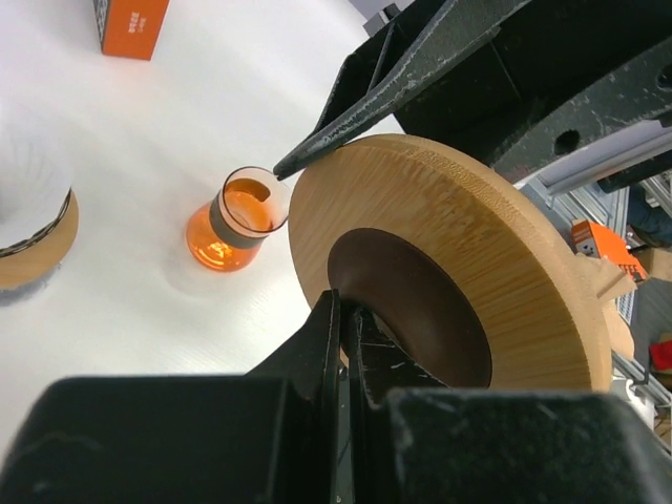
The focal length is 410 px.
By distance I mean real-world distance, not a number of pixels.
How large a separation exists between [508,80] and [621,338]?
0.874m

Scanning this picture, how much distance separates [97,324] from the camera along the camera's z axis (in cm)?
41.6

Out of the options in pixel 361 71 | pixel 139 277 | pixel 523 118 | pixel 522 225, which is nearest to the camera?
pixel 522 225

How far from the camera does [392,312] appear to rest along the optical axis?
12.7 cm

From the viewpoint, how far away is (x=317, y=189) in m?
0.141

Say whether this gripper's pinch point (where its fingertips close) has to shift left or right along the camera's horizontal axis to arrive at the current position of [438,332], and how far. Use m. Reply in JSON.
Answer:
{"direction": "right", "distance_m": 0.027}

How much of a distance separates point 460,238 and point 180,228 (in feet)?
1.455

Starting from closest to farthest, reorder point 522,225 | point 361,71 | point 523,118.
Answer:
point 522,225, point 523,118, point 361,71

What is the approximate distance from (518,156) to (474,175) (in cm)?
4.7

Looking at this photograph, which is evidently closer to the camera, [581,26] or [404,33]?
[581,26]

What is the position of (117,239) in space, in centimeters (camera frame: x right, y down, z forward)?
(-24.7, -1.4, 44.9)

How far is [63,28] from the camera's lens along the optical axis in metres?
0.483

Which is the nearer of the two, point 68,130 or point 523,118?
point 523,118

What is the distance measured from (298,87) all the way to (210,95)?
14.9 centimetres

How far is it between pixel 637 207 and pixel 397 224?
135.3 cm

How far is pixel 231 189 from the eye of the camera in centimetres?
40.5

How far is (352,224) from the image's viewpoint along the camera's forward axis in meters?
0.134

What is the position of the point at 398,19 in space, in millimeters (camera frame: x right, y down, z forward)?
(22, -88, 154)

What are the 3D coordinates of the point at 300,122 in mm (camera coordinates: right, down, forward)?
(-62, -200, 630)

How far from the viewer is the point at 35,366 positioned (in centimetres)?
38.1

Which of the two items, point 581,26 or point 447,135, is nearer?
point 581,26

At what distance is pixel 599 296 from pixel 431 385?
35.92 inches

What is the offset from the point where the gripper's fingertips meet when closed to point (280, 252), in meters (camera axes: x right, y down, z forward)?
(-0.082, -0.019, 0.401)

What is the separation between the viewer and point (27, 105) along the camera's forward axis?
44.0 centimetres

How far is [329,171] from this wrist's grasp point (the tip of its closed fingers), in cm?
4.8

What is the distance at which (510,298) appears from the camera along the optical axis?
4.00 inches

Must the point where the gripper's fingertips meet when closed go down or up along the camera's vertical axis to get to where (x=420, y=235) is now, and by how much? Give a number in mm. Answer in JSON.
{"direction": "up", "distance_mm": 24}
